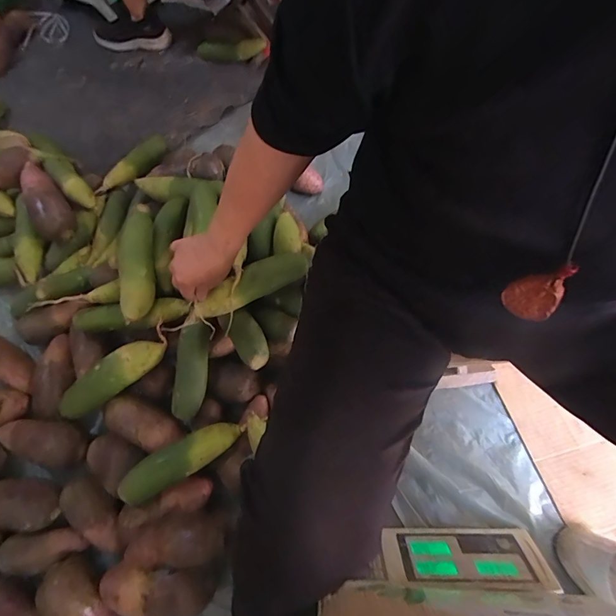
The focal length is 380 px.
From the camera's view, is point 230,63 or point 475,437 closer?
point 475,437

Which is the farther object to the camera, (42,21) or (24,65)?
(42,21)

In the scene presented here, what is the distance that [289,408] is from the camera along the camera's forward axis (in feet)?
1.18

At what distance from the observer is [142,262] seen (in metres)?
0.66

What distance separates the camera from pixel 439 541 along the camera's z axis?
0.57 meters

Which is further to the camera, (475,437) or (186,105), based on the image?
(186,105)

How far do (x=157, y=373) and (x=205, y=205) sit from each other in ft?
1.01

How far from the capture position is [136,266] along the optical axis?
65.5 centimetres

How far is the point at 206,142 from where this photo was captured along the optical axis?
41.34 inches

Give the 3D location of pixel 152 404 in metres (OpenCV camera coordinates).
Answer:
(-0.265, 0.165, 0.630)

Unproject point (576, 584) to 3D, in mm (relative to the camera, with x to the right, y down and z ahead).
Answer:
(394, 407, 554)

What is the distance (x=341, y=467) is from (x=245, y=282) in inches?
15.06

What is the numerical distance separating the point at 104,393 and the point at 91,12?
54.26 inches

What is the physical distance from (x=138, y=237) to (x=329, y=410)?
1.708 ft

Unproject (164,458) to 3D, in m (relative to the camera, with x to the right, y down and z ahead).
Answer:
(-0.220, 0.232, 0.567)

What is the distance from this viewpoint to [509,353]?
43.5 cm

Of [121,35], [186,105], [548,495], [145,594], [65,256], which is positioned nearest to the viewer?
[145,594]

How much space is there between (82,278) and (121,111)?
0.55m

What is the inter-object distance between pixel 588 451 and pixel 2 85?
5.563 feet

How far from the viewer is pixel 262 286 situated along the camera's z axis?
2.170 feet

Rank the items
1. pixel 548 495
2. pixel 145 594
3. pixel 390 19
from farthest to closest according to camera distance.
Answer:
pixel 548 495 → pixel 145 594 → pixel 390 19

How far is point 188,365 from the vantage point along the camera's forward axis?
0.63 meters

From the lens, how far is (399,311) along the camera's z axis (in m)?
0.38
